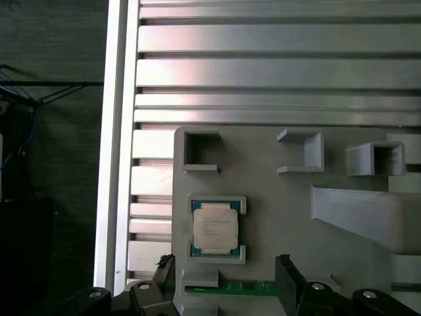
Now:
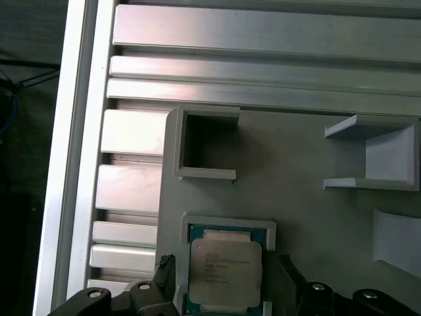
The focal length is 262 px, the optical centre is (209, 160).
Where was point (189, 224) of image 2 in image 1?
[192, 200]
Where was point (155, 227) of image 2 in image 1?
[170, 204]
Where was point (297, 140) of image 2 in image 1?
[259, 144]
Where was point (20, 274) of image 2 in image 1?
[48, 271]
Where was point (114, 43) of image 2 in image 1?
[137, 85]
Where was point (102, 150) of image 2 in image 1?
[133, 157]
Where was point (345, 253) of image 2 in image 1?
[292, 215]
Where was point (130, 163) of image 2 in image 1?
[152, 164]
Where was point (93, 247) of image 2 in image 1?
[130, 220]
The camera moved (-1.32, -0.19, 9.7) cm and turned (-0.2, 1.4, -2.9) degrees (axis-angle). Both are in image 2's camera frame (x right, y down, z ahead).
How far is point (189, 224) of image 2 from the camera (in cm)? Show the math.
In image 1: (192, 200)
Lens distortion: small
With the camera's turn undone = (192, 200) rotated by (0.2, -1.4, 2.9) degrees = (184, 198)
Shift in y = 198 - 224 = -26 px
Pixels from centre = 198 - 160 = 38 px
Depth = (focal length * move down - pixels from centre * move ahead) / shift = (262 * (-0.19) - 38 * 9.7) / (-26) = (-49.78 - 368.6) / (-26) = -418.38 / (-26) = 16.1 cm
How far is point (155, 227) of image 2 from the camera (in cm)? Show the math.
In image 1: (170, 204)
Lens distortion: small
With the camera's turn undone = (170, 204) rotated by (0.2, -1.4, 2.9) degrees = (161, 201)
Shift in y = 201 - 227 = -26 px
Pixels from centre = 201 - 160 = 41 px
Depth = (focal length * move down - pixels from centre * move ahead) / shift = (262 * (-0.19) - 41 * 9.7) / (-26) = (-49.78 - 397.7) / (-26) = -447.48 / (-26) = 17.2 cm
